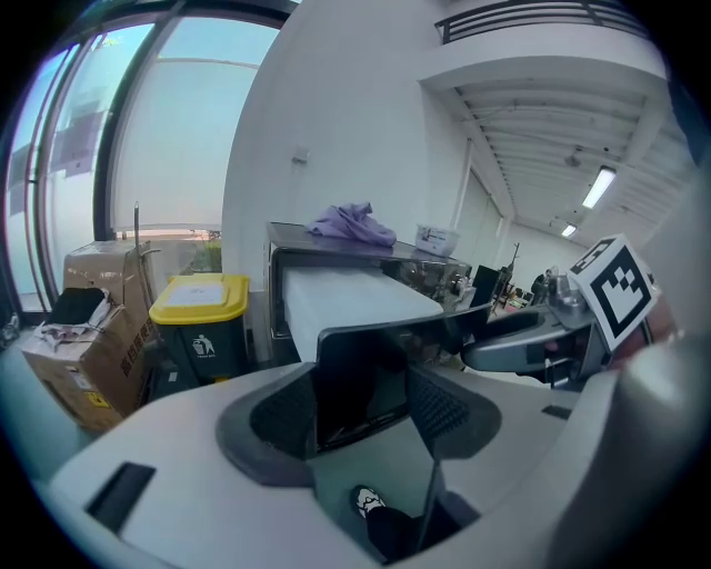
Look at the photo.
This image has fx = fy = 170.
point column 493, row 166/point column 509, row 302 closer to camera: Point column 493, row 166.
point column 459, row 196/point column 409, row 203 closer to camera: Point column 409, row 203.
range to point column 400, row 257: 0.29m.
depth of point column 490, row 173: 2.19m.
